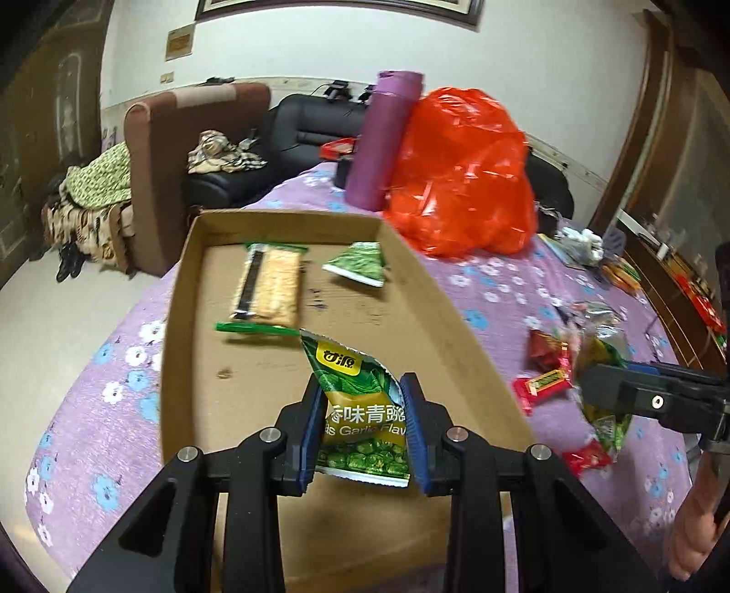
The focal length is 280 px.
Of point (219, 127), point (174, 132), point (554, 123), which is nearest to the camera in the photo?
point (174, 132)

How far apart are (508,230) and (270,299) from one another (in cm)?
34.2

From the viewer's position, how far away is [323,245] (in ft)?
0.989

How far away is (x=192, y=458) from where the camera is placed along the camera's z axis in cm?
6.3

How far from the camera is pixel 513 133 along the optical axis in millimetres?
292

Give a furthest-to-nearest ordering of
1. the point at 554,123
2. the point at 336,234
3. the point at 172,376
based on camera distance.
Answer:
the point at 554,123 → the point at 336,234 → the point at 172,376

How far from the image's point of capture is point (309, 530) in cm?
11.3

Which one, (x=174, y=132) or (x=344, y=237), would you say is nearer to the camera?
(x=344, y=237)

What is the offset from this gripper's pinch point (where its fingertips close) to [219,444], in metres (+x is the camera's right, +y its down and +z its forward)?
(-0.085, 0.046, 0.004)

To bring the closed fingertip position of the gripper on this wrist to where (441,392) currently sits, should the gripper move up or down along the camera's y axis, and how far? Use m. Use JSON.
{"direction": "down", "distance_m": 0.029}

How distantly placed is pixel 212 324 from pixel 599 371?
0.797 feet

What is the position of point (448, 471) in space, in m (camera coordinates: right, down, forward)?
(0.024, 0.047, 0.067)

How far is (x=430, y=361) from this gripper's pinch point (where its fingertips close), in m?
0.106

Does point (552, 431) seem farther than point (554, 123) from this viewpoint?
No

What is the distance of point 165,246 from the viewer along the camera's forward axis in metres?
1.084

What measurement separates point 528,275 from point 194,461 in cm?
42.9

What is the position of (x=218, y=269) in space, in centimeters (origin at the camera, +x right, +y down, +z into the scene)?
(-13.6, -3.5, 23.6)

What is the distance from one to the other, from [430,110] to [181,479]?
17.13 inches

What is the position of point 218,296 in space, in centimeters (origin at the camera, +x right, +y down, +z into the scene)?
(-12.2, -0.9, 21.3)

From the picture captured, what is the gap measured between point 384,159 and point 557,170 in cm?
154.4

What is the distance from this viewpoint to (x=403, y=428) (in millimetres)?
104

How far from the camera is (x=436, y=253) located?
1.106 ft

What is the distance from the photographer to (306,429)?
0.082 m

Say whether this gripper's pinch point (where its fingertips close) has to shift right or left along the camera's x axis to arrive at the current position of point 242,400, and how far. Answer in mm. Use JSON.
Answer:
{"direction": "left", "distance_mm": 76}

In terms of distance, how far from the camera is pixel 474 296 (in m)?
0.302

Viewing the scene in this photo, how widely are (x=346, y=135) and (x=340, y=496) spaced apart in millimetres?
1571

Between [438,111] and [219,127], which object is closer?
[438,111]
